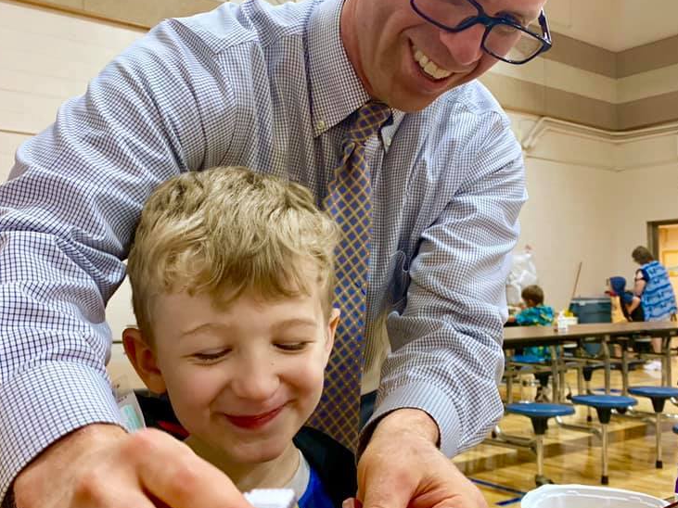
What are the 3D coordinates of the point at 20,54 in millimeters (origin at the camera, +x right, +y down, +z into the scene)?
(-2861, -1798, 6753)

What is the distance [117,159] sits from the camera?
826 mm

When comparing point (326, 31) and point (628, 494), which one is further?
point (326, 31)

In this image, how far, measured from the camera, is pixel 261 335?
750 millimetres

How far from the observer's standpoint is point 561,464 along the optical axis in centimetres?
468

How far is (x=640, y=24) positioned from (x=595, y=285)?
4219 millimetres

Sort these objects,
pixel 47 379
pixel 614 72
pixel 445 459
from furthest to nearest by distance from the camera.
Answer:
pixel 614 72 > pixel 445 459 > pixel 47 379

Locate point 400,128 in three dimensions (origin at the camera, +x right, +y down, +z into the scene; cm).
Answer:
(9, -19, 113)

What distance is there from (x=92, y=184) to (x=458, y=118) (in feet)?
2.01

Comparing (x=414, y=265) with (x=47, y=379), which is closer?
(x=47, y=379)

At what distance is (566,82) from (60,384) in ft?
38.4

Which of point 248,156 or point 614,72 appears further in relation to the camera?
point 614,72

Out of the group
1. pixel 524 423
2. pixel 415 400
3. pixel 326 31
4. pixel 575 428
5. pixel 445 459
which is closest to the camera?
pixel 445 459

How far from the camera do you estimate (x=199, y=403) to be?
0.77 metres

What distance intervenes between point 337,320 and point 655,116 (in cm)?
1202

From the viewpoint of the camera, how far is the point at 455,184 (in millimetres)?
1151

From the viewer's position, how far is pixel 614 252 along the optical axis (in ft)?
40.2

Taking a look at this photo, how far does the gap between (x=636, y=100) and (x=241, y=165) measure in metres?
12.2

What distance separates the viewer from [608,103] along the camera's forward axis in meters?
12.0

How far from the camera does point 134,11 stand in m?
7.35

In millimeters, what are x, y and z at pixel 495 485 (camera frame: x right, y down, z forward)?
(906, 1337, 4237)

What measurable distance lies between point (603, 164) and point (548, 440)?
7740 millimetres

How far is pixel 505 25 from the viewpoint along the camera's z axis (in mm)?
924
